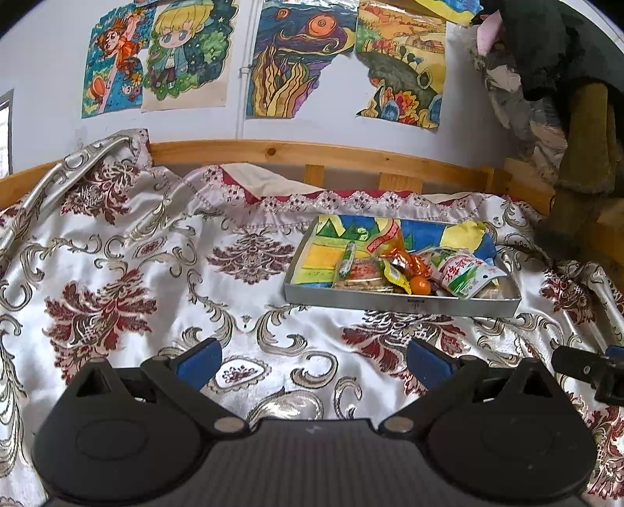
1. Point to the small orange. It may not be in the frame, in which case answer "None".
column 420, row 285
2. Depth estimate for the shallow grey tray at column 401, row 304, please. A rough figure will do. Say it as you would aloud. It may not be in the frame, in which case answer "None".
thirty-seven centimetres
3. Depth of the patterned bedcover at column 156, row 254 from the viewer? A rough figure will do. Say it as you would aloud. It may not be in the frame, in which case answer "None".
thirty-nine centimetres
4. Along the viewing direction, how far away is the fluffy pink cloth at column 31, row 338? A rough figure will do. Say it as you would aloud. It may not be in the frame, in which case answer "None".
None
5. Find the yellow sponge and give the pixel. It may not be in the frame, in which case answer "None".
None
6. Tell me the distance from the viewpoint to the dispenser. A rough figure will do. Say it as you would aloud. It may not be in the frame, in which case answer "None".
None
